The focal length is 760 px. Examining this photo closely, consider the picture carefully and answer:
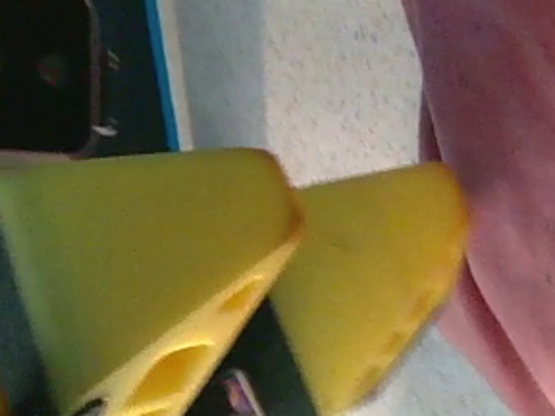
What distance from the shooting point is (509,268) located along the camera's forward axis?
21.1cm

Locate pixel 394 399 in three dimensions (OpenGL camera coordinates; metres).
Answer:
(0.059, -0.095, -0.383)

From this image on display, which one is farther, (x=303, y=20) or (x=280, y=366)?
(x=303, y=20)

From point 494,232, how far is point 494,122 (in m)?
0.032

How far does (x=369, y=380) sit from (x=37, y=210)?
3.83 inches

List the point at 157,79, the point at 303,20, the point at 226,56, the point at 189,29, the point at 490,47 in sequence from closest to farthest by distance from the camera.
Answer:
the point at 490,47, the point at 303,20, the point at 226,56, the point at 189,29, the point at 157,79

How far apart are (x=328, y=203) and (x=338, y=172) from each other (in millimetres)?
209

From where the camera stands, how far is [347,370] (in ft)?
0.562

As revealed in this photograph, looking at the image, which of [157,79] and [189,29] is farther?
[157,79]

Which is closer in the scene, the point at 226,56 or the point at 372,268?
the point at 372,268

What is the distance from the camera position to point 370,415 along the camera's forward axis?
414 mm

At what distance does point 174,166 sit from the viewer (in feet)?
0.349

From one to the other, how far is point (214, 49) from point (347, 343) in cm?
36.6

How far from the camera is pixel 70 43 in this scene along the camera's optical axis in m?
0.193

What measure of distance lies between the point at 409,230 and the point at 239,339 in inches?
2.12

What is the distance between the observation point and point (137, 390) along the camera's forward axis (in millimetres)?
107

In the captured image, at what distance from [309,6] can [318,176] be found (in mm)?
90

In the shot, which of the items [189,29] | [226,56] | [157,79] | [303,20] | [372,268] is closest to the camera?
[372,268]

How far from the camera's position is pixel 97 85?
199 mm

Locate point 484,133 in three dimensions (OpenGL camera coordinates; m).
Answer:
(0.058, 0.021, -0.206)

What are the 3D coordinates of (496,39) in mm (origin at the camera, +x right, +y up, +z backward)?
(59, 45, -196)

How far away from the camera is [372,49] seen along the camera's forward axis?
0.321 m

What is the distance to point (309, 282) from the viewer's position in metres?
0.176
